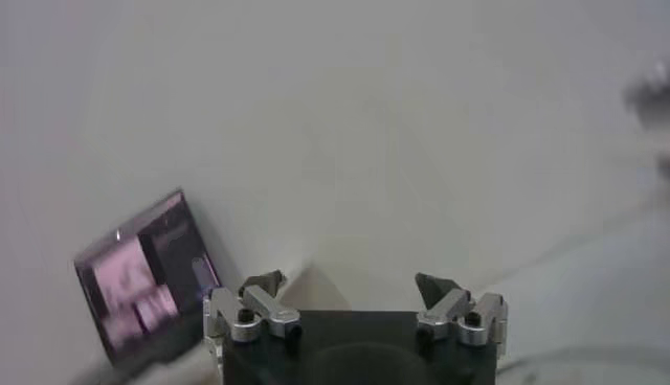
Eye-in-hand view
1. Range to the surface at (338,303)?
683mm
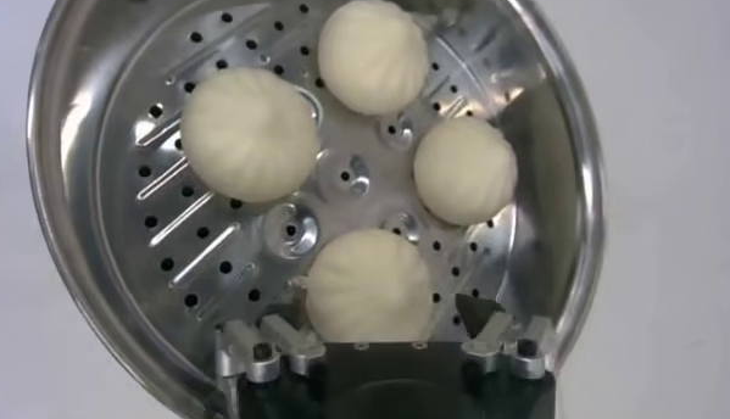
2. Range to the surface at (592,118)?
252mm
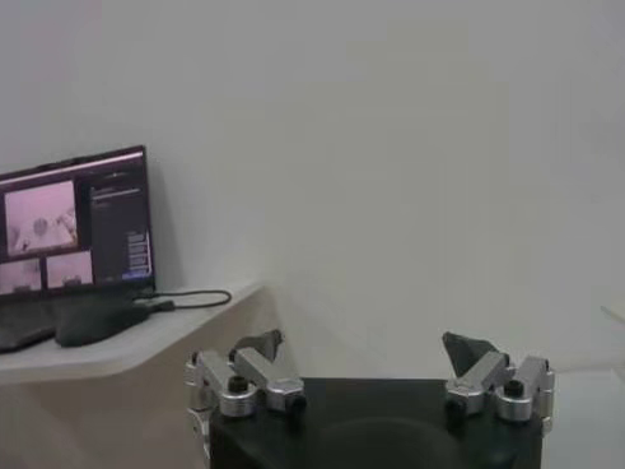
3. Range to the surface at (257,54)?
698mm
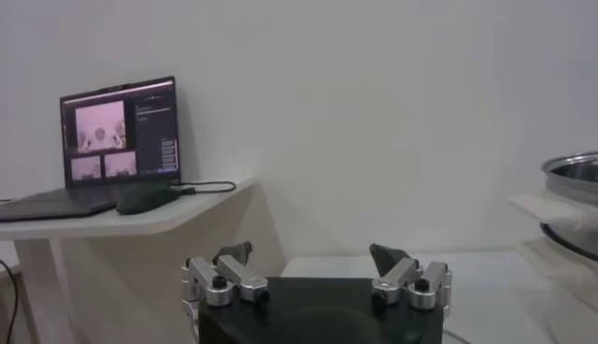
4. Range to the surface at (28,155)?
852mm
